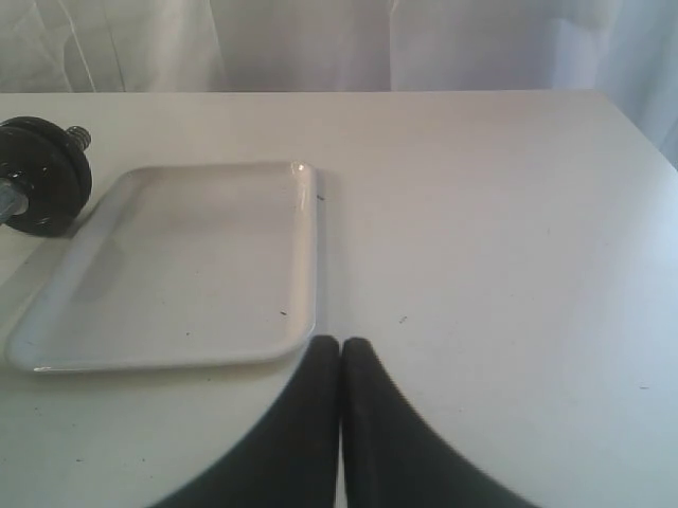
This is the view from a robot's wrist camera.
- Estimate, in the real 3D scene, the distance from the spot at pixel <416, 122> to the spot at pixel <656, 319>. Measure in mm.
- 391 mm
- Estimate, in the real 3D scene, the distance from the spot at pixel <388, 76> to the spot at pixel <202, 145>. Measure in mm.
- 315 mm
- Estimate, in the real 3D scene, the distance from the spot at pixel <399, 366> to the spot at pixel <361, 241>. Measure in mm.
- 144 mm
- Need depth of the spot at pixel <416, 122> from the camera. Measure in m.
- It's 0.676 m away.
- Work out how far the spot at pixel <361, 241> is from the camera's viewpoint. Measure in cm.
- 45.4 cm or so.
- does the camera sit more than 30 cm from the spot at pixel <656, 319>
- Yes
